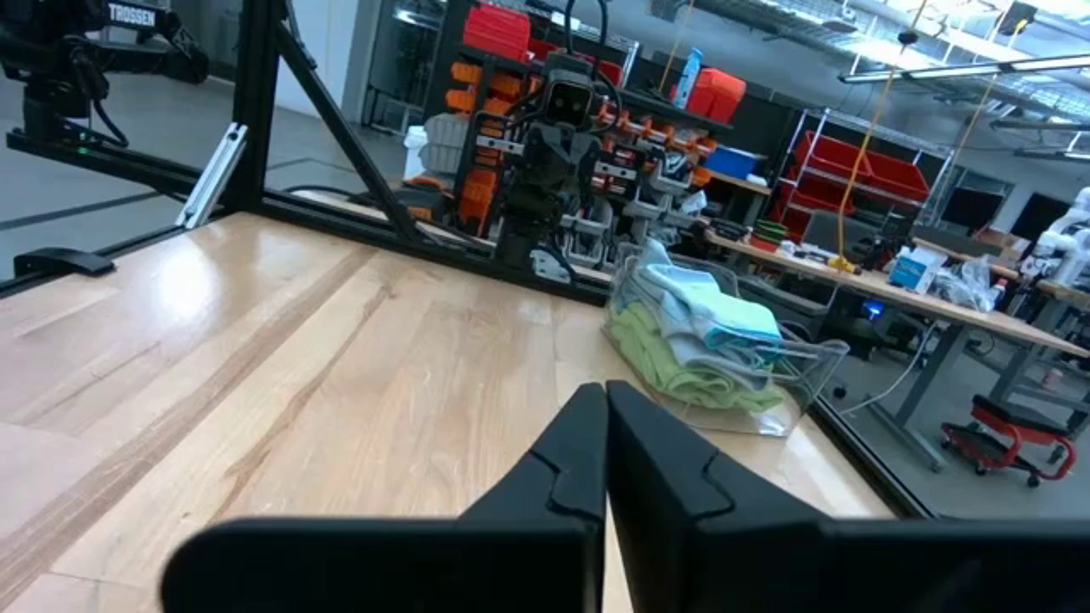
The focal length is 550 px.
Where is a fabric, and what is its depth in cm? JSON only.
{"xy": [694, 383], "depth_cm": 54.2}
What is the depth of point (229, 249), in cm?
59.1
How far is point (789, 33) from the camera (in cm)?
471.5
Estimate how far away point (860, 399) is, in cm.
332.0
